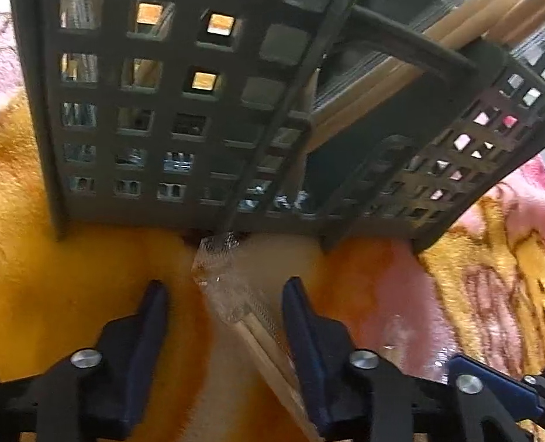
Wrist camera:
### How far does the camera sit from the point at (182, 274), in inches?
4.8in

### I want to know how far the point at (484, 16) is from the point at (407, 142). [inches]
1.9in

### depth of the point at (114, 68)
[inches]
2.6in

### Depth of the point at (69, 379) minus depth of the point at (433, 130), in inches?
-1.5in

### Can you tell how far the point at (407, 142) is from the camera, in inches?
4.2in

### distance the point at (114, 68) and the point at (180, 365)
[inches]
3.5in

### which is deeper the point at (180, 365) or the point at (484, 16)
the point at (180, 365)

